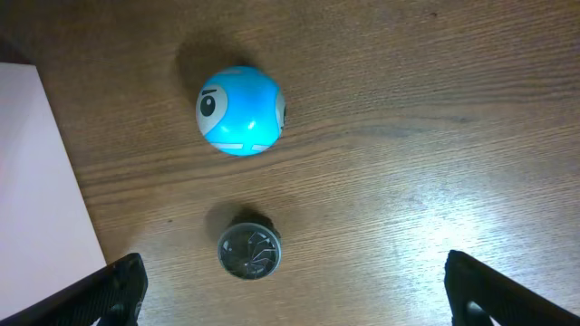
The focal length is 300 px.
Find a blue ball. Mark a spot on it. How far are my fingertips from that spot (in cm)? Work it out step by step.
Where the fingertips would meet: pixel (286, 269), depth ≈ 9.5 cm
Blue ball: pixel (240, 107), depth ≈ 17.6 cm
Ahead = object depth - fingertip depth = 17.6 - 9.5 = 8.1 cm
Right of the fingertips ≈ -2.8 cm
Down from the fingertips ≈ -6.8 cm
Total distance = sqrt(ahead^2 + right^2 + down^2) = sqrt(8.1^2 + (-2.8)^2 + (-6.8)^2) = 10.9 cm
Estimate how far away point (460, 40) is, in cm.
22.0
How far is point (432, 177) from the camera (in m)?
0.246
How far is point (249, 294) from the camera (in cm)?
27.6
